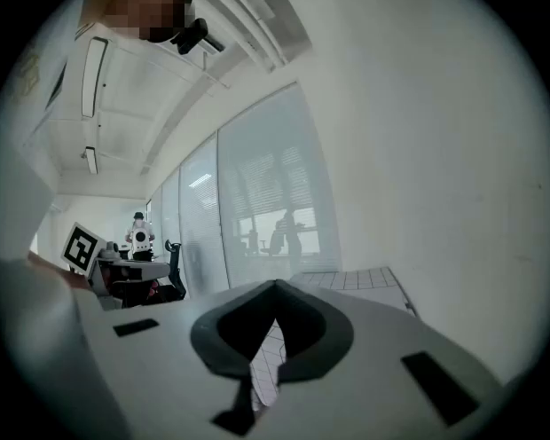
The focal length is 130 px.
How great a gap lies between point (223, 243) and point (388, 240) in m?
1.327

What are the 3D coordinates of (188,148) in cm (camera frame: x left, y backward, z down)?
(136.3, -172.6, -111.2)

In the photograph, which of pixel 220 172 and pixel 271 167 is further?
pixel 220 172

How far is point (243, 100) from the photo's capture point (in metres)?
1.166

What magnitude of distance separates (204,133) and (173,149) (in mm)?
1227

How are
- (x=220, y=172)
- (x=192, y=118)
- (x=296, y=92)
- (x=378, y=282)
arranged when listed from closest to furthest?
(x=378, y=282), (x=296, y=92), (x=220, y=172), (x=192, y=118)

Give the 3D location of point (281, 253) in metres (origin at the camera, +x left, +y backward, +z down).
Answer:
(-0.049, -0.982, 0.248)

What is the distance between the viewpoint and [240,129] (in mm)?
1167

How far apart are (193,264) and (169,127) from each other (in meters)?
2.880

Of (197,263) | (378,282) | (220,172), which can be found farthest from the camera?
(197,263)

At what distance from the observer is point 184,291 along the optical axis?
4.470 feet

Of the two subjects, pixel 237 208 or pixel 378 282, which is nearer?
pixel 378 282

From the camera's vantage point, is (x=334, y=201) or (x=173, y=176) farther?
(x=173, y=176)

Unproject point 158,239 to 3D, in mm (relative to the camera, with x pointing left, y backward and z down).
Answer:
(2631, -2453, 455)

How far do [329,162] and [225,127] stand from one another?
4.108ft

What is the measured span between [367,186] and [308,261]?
606 mm

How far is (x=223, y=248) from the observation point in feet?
4.199

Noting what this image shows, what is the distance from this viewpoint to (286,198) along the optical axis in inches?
37.33

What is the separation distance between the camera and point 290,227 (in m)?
0.942

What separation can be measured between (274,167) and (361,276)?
928 mm

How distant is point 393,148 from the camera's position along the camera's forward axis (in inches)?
22.98

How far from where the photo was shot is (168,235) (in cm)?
208.6

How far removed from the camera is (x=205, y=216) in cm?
143.3
